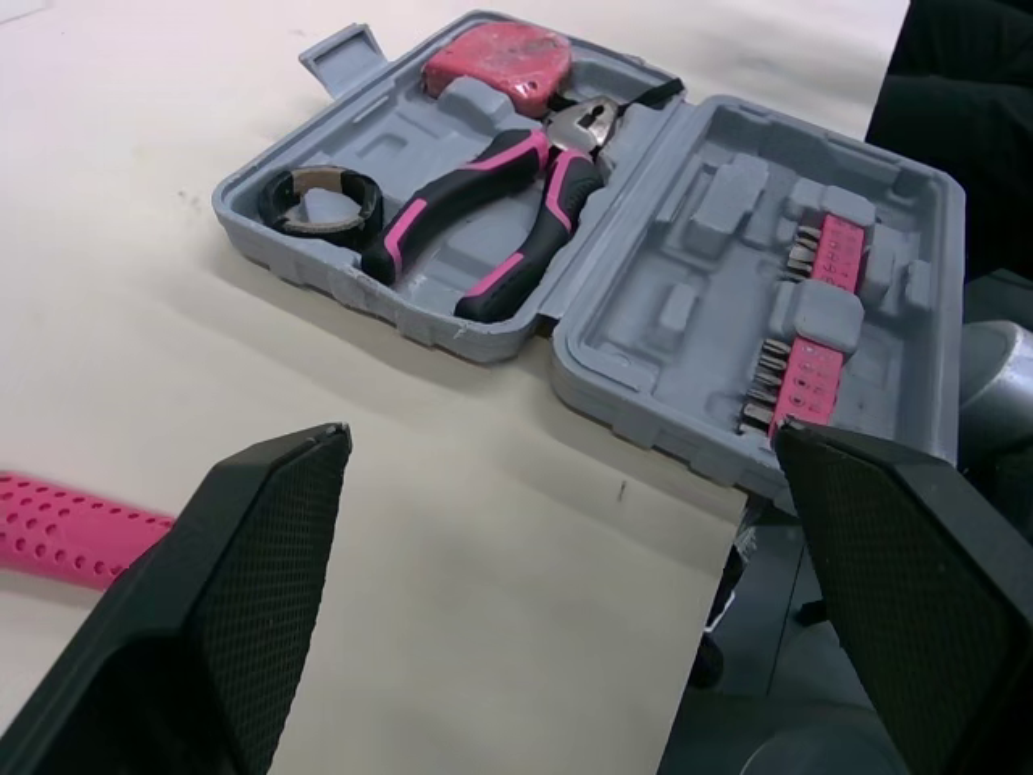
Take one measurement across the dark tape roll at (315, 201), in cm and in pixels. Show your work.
Actual size ≈ 4.4 cm
Edge pixels: (261, 189), (381, 217)
Apparent size = √((381 − 261)² + (217 − 189)²) = 123 px
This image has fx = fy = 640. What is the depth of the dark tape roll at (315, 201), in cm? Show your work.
Distance from the camera = focal length × actual size / apparent size = 640 × 4.4 / 123 = 22.9 cm
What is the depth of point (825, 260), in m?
0.235
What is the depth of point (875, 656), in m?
0.076
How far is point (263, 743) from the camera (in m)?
0.070
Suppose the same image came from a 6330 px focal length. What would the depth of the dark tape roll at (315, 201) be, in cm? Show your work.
Distance from the camera = focal length × actual size / apparent size = 6330 × 4.4 / 123 = 226.4 cm
